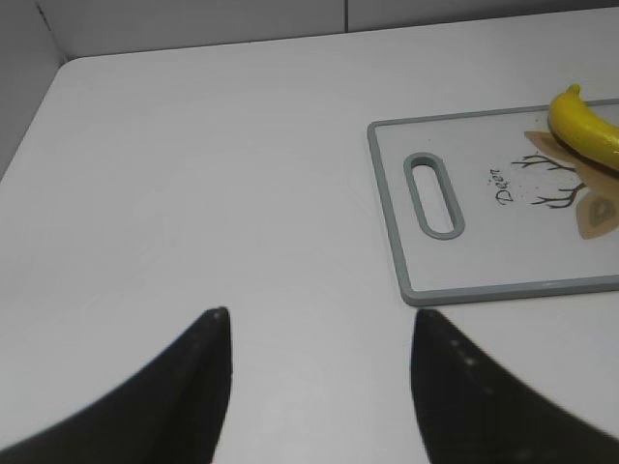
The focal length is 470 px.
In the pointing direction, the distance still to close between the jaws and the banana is 33.5 cm.
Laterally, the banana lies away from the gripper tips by 25.3 cm to the right.
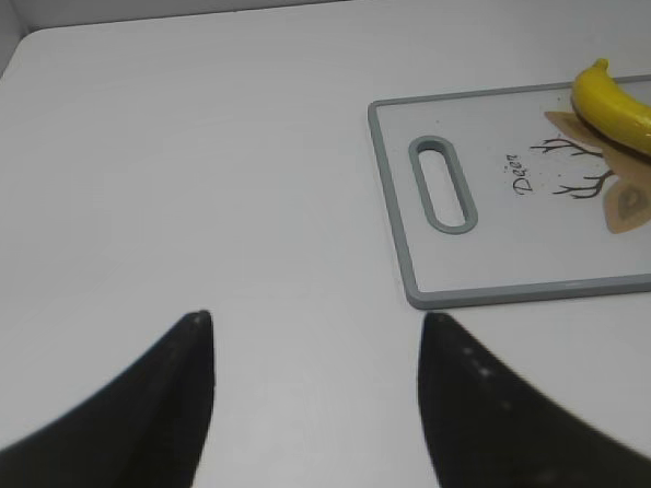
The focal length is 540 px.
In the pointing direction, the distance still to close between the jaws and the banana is 33.7 cm.
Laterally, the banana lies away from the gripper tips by 25.2 cm to the right.
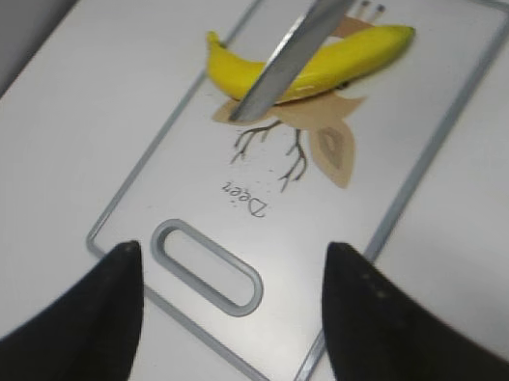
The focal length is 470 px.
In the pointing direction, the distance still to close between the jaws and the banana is 29.2 cm.
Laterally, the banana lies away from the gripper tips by 11.9 cm to the right.
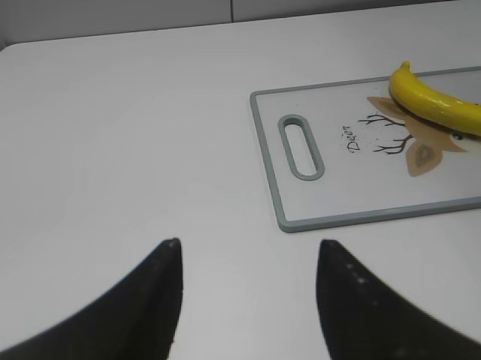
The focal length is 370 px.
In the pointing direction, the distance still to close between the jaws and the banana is 32.6 cm.
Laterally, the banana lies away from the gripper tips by 24.4 cm to the right.
